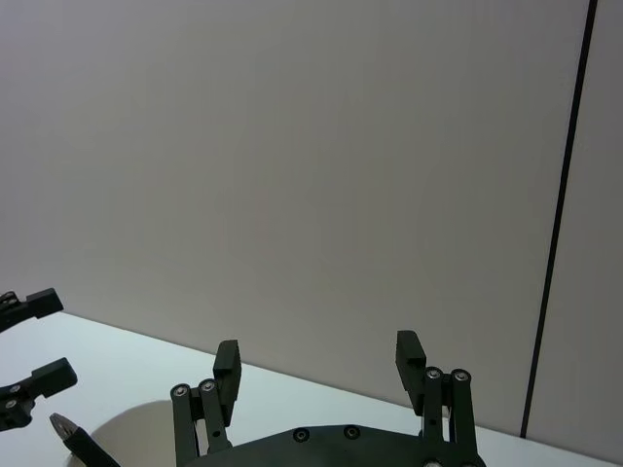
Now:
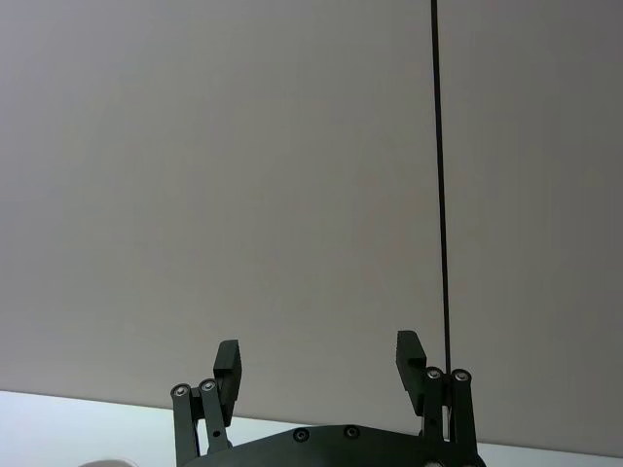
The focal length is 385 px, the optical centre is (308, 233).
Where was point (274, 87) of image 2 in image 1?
[385, 32]
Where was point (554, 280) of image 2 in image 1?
out of view
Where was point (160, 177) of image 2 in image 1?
[247, 127]
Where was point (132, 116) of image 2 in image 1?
[226, 59]
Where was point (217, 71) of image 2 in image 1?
[322, 12]
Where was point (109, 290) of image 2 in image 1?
[184, 237]
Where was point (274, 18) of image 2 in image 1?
out of view
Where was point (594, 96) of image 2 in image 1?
out of view
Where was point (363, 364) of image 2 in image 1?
[439, 346]
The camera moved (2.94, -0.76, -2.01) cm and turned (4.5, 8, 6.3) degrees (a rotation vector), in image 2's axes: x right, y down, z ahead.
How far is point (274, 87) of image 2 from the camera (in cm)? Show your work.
Same point in image 1: (385, 32)
Lens distortion: small
Corrected for the turn = (385, 32) rotated by (-4.5, -8, -6.3) degrees = (309, 68)
Disparity in x = 309 - 274 = 35 px
Pixels from centre = 309 - 308 = 1 px
Depth = (focal length * move right - pixels from centre * move ahead) / disparity = (385 * 2.94 - 1 * (-2.01)) / 35 = (1131.9 - (-2.01)) / 35 = 1133.91 / 35 = 32.4 cm
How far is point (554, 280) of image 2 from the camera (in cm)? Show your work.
Same point in image 1: out of view, so can't triangulate
Depth ≈ 29.8 cm
